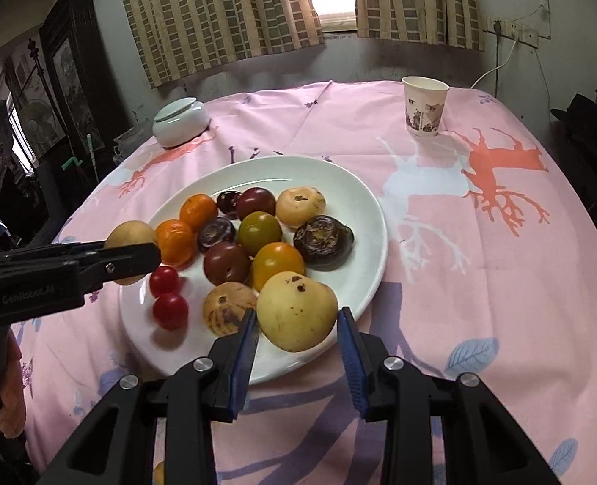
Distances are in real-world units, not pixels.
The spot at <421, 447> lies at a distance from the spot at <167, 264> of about 9.7 inches.
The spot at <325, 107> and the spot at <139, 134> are 37.6 inches apart.
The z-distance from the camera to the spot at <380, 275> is 6.6 inches.
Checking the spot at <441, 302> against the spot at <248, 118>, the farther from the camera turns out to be the spot at <248, 118>.
